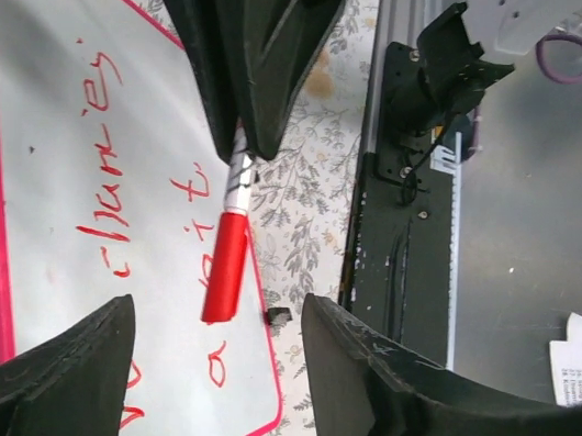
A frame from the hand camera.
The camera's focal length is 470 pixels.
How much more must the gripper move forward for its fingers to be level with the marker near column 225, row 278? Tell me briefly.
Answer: Approx. 22 mm.
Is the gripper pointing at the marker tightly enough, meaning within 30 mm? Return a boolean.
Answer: true
